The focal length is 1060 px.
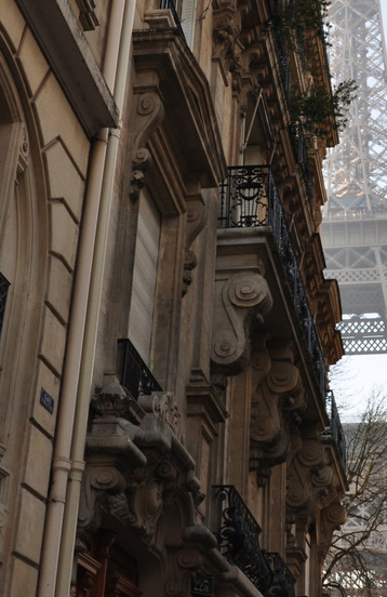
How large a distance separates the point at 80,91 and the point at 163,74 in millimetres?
2122

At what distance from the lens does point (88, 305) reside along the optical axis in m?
8.85

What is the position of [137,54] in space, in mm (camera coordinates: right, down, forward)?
(-571, -2502, 10806)

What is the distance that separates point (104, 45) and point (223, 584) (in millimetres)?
6498

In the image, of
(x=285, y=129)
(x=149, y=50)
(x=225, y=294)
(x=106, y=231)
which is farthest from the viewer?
(x=285, y=129)

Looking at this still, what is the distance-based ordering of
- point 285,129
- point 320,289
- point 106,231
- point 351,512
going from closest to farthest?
point 106,231 < point 285,129 < point 320,289 < point 351,512

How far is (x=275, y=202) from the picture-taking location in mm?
16264

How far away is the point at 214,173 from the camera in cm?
1228

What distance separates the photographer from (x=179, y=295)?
12000mm

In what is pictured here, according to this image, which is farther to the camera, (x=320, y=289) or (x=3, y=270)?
(x=320, y=289)

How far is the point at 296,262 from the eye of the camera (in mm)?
19311

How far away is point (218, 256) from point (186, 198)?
78.6 inches

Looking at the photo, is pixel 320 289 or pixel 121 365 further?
pixel 320 289

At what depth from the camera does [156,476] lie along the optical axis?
9.89m

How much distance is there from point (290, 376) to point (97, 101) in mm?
8334

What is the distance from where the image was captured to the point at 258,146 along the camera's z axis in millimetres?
19178

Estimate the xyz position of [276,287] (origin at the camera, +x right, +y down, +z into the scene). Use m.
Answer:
(1.17, -0.16, 14.84)

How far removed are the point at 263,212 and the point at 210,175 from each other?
19.5ft

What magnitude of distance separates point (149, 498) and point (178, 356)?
2.39 meters

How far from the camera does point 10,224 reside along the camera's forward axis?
7935 mm

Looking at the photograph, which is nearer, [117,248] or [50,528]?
[50,528]

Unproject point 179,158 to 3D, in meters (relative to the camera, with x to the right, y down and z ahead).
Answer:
(-0.15, -1.59, 11.97)

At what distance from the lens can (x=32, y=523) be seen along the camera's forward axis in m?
7.73
